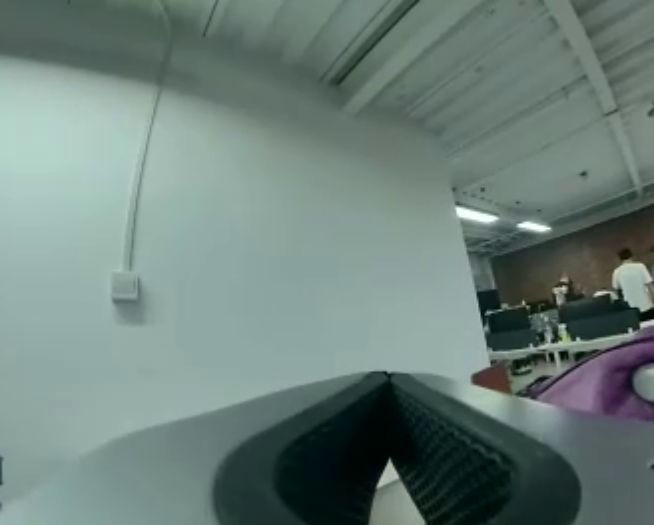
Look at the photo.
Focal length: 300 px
camera distance: pixel (503, 336) less than pixel (449, 224)?
a: No
b: Yes
Answer: a
Could you estimate how far pixel (517, 112) is from the camera?
a: 1.92 m
b: 3.22 m
Answer: a
What's the as-the-crow-flies distance from pixel (268, 334) to pixel (505, 390)?
a: 4.28 m
b: 2.61 m
c: 1.59 m
Answer: c
Pixel (517, 112) and pixel (603, 246): distance?
a: 1.89 m
b: 3.64 m
c: 0.98 m
d: 0.51 m
Answer: b
